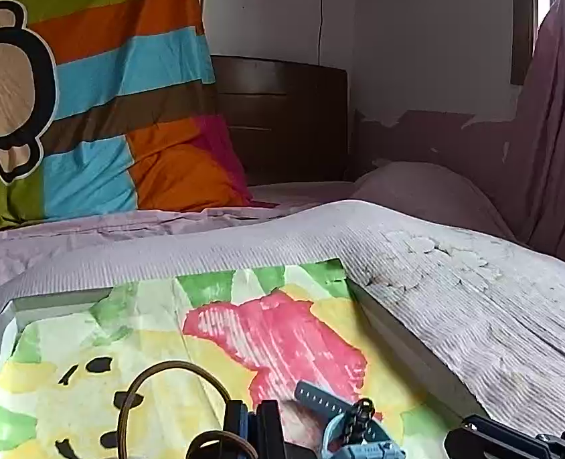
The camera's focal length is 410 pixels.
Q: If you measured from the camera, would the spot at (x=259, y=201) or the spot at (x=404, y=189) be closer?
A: spot at (x=404, y=189)
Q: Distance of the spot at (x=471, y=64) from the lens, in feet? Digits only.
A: 4.0
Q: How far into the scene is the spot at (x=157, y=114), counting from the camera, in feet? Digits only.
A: 4.3
